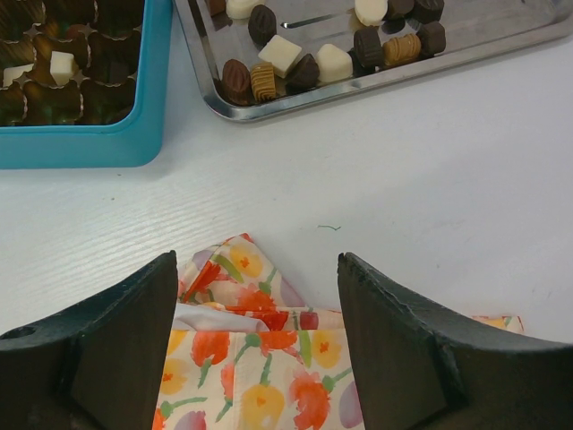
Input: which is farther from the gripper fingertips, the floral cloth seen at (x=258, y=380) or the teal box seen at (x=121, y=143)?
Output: teal box
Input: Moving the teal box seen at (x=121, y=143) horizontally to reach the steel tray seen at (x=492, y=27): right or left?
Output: right
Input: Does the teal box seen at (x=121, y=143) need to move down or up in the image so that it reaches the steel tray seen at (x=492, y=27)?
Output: up
